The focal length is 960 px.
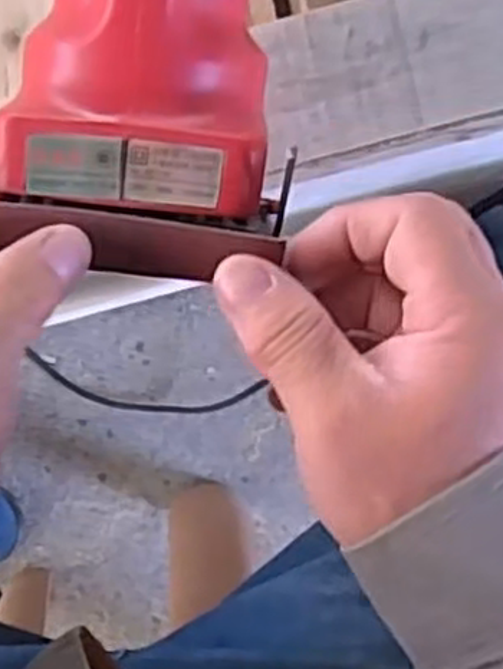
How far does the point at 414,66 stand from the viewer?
0.43 meters

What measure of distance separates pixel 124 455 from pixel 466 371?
0.72 metres

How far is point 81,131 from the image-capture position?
1.038 feet

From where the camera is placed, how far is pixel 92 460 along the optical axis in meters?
0.97

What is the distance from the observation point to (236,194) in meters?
0.32

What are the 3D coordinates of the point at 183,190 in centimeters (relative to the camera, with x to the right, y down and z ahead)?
(-2.4, -4.7, 32.2)

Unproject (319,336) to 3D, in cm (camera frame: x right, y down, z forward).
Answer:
(2.0, 0.1, 30.2)

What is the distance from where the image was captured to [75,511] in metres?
0.97

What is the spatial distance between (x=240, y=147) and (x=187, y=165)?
0.059 feet

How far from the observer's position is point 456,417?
28.5 cm

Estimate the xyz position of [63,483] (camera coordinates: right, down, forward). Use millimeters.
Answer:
(-195, 155, 974)

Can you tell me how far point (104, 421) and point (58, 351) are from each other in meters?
0.09

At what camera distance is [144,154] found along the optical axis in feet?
1.04

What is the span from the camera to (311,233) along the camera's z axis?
319 millimetres

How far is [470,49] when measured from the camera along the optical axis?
42.9 cm
